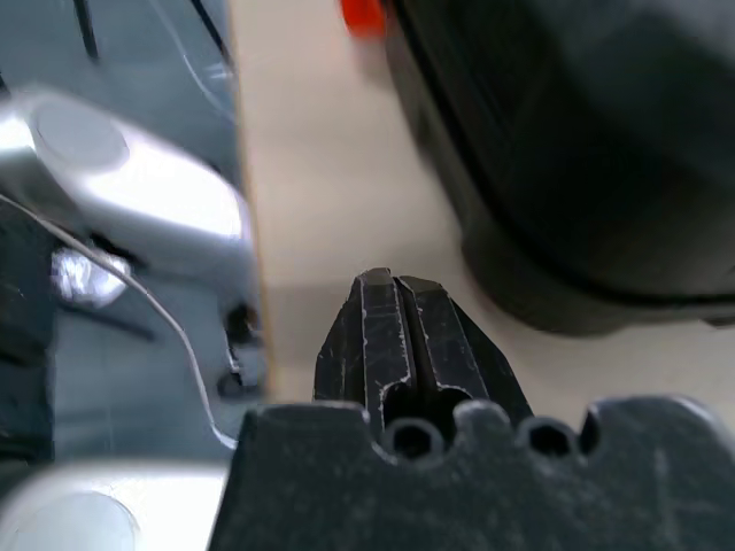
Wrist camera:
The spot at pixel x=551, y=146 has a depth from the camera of 8.3 centimeters.
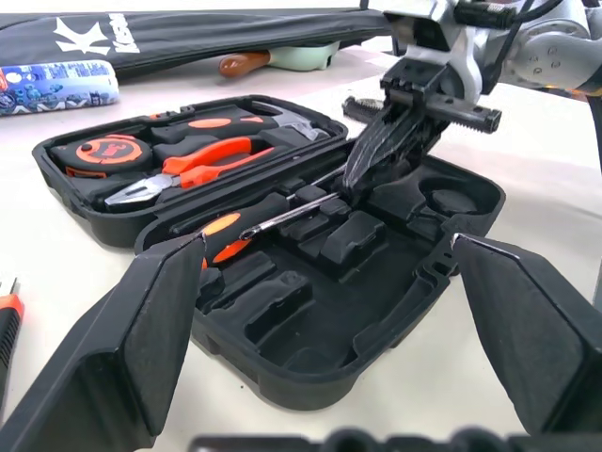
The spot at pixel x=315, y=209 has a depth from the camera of 24.8 centimeters.
